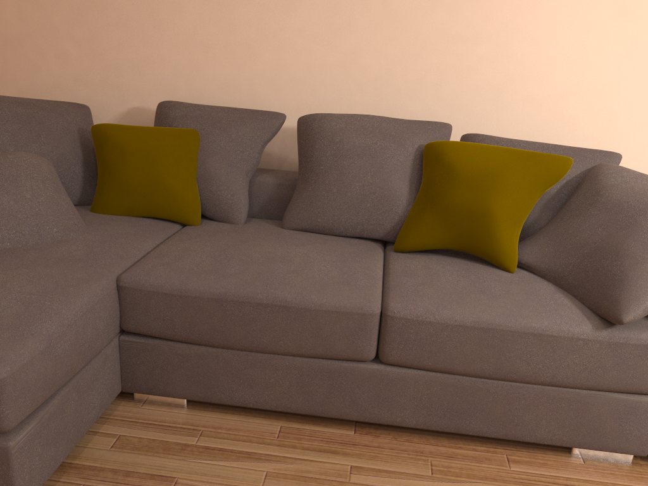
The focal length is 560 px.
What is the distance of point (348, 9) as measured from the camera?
10.0 feet

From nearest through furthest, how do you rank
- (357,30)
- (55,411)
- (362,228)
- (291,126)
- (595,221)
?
(55,411) → (595,221) → (362,228) → (357,30) → (291,126)

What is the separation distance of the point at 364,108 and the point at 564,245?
57.2 inches

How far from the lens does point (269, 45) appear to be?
10.4ft

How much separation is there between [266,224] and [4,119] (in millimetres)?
1336

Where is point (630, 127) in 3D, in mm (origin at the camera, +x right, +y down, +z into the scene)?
(1677, -632, 3070)

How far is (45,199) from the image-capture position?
234cm

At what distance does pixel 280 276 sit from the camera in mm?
2140

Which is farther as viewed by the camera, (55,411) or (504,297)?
(504,297)

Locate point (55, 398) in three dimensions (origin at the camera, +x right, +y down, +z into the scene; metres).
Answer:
(-0.85, 0.49, 1.78)

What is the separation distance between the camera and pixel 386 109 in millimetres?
3194

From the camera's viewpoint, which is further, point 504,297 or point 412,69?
point 412,69

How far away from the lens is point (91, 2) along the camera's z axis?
3205 mm

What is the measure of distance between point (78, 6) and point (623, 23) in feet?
9.81

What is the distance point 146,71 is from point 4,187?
52.0 inches

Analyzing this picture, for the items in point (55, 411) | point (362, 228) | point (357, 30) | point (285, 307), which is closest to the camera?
point (55, 411)

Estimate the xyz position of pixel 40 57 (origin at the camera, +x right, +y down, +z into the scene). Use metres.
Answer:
(-1.69, -1.10, 3.34)

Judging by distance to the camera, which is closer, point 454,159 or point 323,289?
point 323,289

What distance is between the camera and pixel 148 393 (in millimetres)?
2232

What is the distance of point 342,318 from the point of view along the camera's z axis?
2.02 meters

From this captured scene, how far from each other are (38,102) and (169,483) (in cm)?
209

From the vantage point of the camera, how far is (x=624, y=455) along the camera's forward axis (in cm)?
210

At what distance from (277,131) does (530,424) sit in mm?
1832
